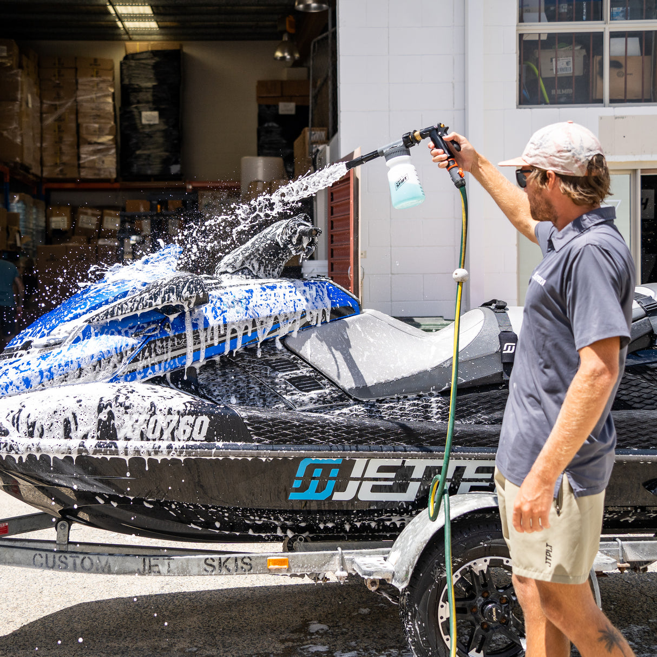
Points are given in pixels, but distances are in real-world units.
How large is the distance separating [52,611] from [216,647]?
85 cm

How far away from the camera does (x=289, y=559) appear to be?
257 cm

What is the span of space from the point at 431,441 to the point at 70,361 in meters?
1.30

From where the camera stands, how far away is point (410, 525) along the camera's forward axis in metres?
2.56

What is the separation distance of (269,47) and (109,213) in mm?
4233

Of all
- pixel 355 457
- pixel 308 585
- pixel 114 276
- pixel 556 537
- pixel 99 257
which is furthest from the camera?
pixel 99 257

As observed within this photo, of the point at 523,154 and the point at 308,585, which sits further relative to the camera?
the point at 308,585

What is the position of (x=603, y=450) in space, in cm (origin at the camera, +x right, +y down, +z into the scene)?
(71, 31, 194)

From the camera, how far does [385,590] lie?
2740 mm

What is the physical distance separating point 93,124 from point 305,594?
29.6 ft

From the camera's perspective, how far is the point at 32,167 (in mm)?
10664

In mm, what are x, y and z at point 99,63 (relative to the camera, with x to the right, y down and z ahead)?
(-3346, -3884, 10992)

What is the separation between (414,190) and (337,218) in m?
5.24

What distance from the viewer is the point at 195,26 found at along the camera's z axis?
39.4ft

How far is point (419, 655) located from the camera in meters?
2.53

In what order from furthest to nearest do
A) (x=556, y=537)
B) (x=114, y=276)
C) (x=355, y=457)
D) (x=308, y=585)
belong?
1. (x=308, y=585)
2. (x=114, y=276)
3. (x=355, y=457)
4. (x=556, y=537)

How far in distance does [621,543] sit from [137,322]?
6.12ft

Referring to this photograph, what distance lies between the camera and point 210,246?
7746mm

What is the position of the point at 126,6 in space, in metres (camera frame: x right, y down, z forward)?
(-2.92, -4.66, 10.87)

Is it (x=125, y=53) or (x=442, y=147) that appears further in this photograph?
(x=125, y=53)

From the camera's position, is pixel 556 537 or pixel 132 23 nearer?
pixel 556 537

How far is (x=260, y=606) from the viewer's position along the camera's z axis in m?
3.43

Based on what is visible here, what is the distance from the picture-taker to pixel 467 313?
3.11m
